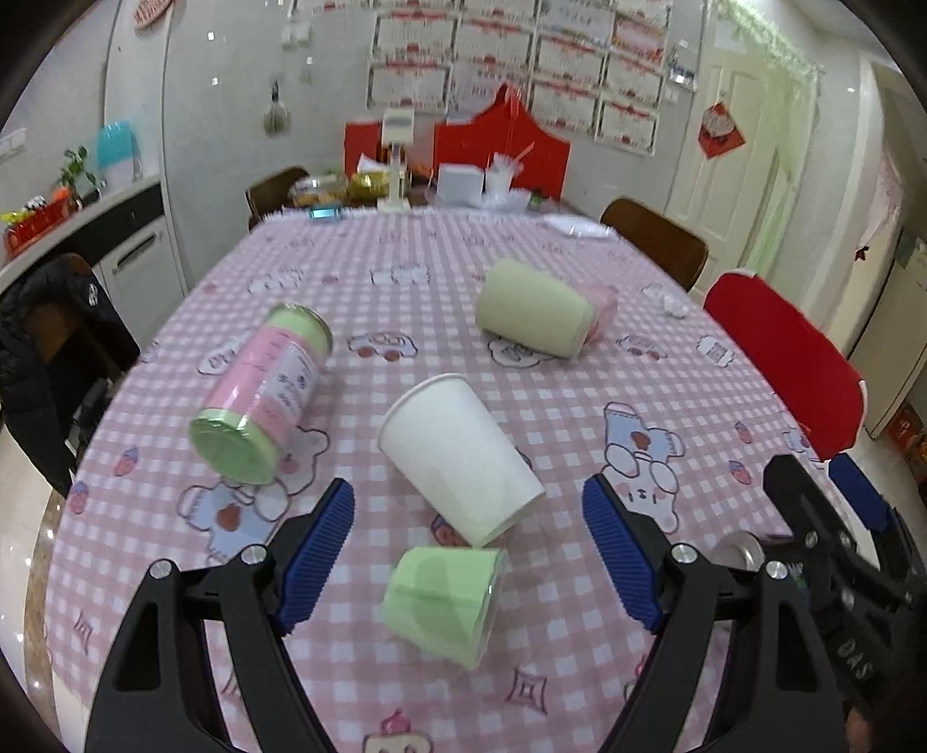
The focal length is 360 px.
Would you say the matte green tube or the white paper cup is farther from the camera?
matte green tube
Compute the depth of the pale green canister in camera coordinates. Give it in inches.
4.9
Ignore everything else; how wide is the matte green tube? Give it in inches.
2.8
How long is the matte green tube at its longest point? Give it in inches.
4.1
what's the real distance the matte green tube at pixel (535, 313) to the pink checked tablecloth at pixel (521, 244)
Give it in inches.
13.7
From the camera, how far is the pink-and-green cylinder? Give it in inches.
7.6
